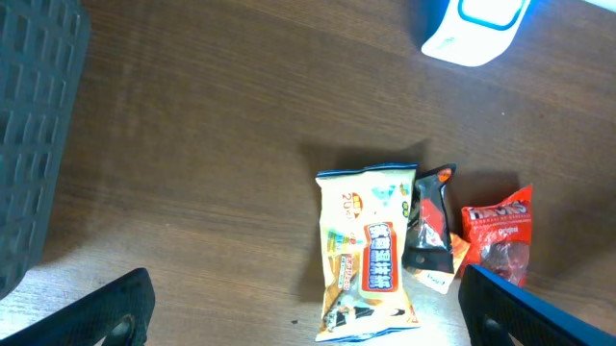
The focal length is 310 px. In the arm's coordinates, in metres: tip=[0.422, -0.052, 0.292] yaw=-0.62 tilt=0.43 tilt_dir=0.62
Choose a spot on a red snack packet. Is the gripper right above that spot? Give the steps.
Red snack packet: at (497, 224)
Going straight down, the gripper lands at: (272, 189)
Offset right in the image ≈ 0.287 m
Offset up in the image ≈ -0.044 m
Image right, in the arm's axes = (cos(yaw), sin(yaw)) = (cos(-0.62), sin(-0.62)) = (0.814, -0.581)
Image up, in the arm's axes = (-sin(yaw), cos(yaw)) = (0.581, 0.814)
Move = offset right * image right + offset up * image up = 0.287 * (0.814, -0.581) + (-0.044) * (0.581, 0.814) = (0.208, -0.203) m
New position = tip + move = (0.422, -0.052) + (0.208, -0.203) = (0.630, -0.255) m
Length of the move = sqrt(0.208^2 + (-0.203)^2) = 0.291 m
Lined up (within 0.02 m)? 0.291 >= 0.02, so no
